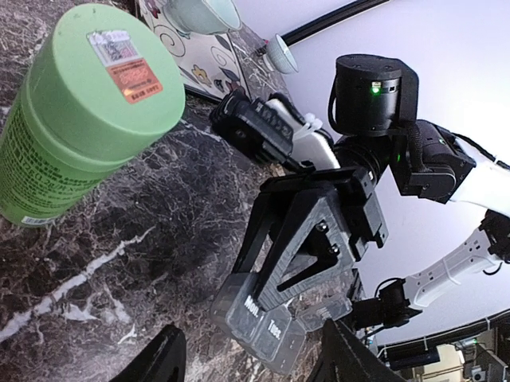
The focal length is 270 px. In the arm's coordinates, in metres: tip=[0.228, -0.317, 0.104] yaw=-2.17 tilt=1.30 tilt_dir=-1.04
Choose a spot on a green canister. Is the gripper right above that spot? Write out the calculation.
Green canister: at (101, 91)
Spot straight below the gripper: (119, 337)
Error right in the image ≈ -0.083 m
Error up in the image ≈ 0.043 m
Image right, in the arm's axes = (cos(yaw), sin(yaw)) = (cos(-2.17), sin(-2.17)) = (-0.564, -0.826)
Image up, in the arm's axes = (-sin(yaw), cos(yaw)) = (0.826, -0.564)
Move = error right × image right + error up × image up = -0.083 × (-0.564, -0.826) + 0.043 × (0.826, -0.564) = (0.082, 0.044) m
Target = tip + move = (0.228, -0.317) + (0.082, 0.044) = (0.310, -0.273) m
Length of the move = √(0.082² + 0.044²) = 0.093 m
Lined up (within 0.02 m)? 0.093 ≥ 0.02, so no
